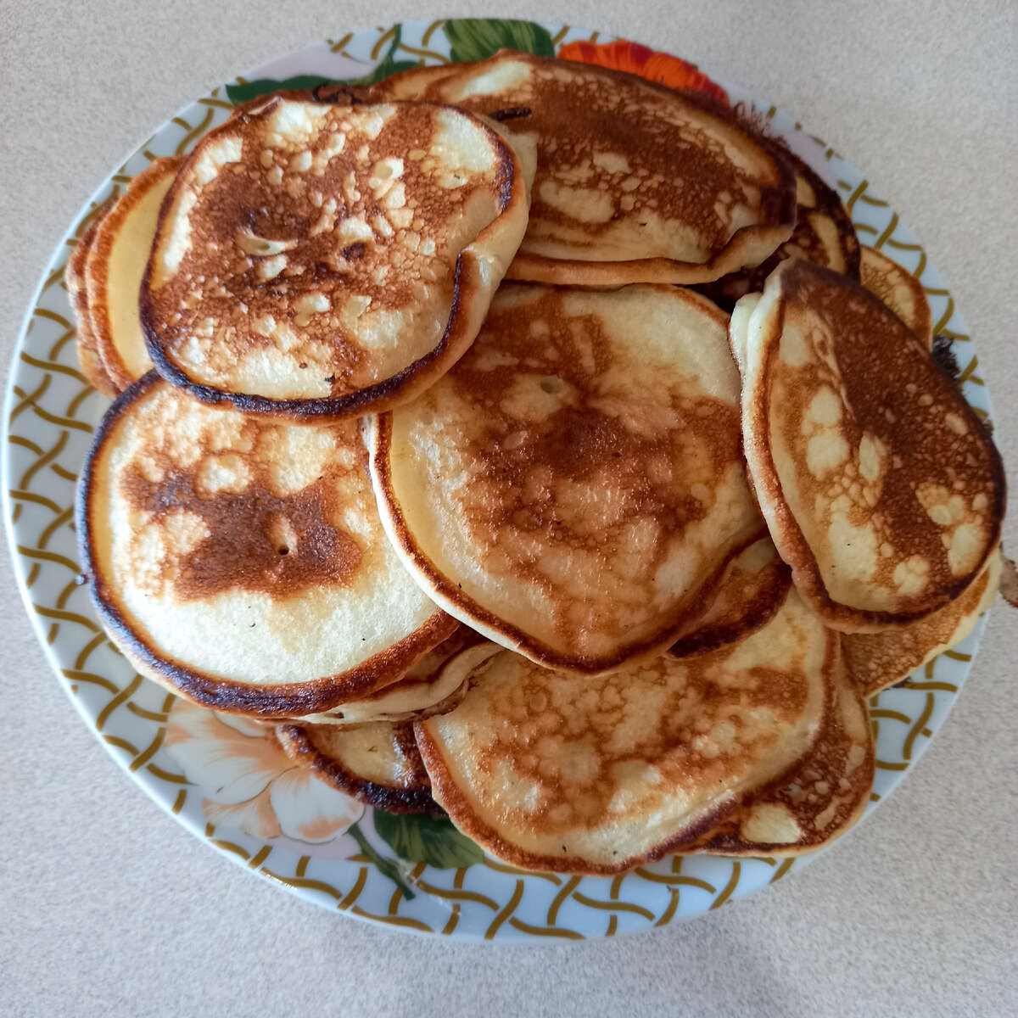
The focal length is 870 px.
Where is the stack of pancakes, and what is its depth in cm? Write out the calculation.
Pixel: (530, 458)
Opposite edges: (75, 265), (951, 643)
Size in the image = √((951 − 75)² + (643 − 265)²) = 954 px
True size ≈ 23.7 cm
Distance = focal length × true size ÷ size in the image = 870 × 23.7 ÷ 954 = 21.6 cm
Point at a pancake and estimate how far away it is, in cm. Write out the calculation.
Pixel: (625, 172)
Opposite edges: (396, 75), (780, 243)
Size in the image = √((780 − 396)² + (243 − 75)²) = 419 px
True size ≈ 10.9 cm
Distance = focal length × true size ÷ size in the image = 870 × 10.9 ÷ 419 = 22.6 cm
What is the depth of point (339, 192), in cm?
21.6
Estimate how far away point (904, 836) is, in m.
0.28
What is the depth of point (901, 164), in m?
0.32
